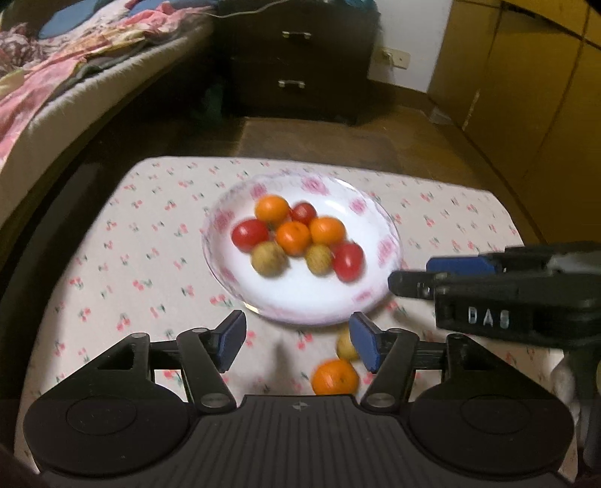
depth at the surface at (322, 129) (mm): 485
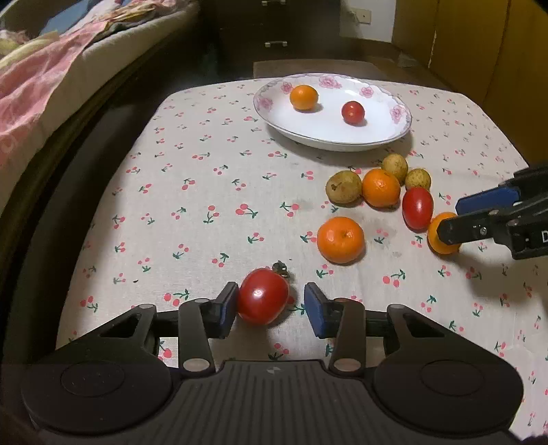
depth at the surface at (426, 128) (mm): 287
